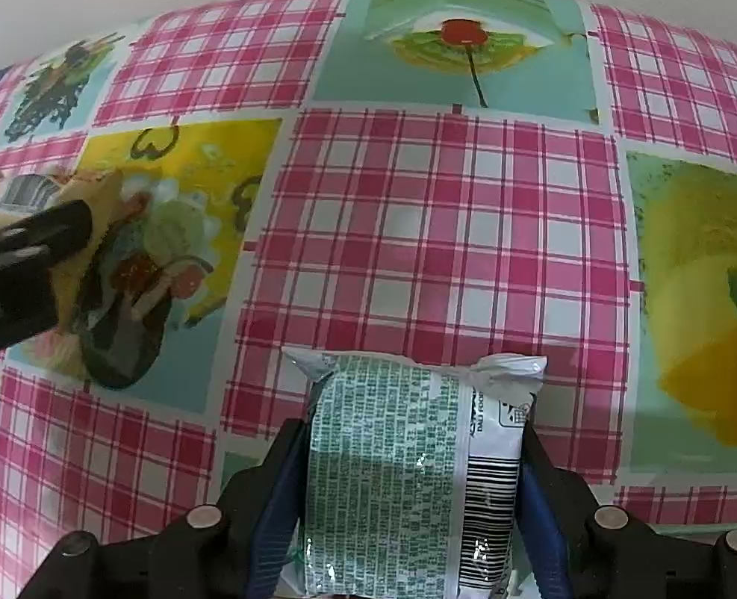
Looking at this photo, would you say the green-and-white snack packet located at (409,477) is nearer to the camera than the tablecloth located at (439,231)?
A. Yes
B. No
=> A. Yes
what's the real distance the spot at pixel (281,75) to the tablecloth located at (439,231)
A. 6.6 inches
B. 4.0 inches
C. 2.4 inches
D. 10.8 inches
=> B. 4.0 inches
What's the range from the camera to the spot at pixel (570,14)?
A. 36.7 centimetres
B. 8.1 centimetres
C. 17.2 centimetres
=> C. 17.2 centimetres
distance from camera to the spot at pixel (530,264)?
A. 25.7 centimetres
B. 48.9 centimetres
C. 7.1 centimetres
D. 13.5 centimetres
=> D. 13.5 centimetres
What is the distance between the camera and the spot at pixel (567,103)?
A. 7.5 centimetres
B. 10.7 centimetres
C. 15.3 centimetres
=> C. 15.3 centimetres
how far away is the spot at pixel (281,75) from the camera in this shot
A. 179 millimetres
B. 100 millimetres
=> A. 179 millimetres
